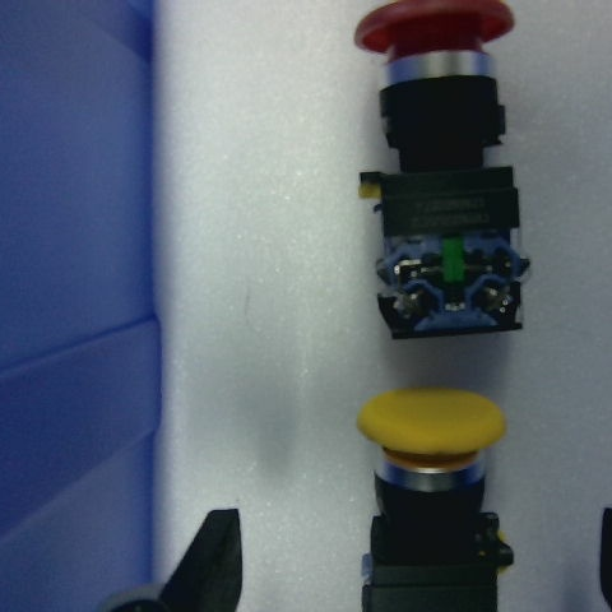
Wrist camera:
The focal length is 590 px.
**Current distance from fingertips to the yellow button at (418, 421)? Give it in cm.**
3.0 centimetres

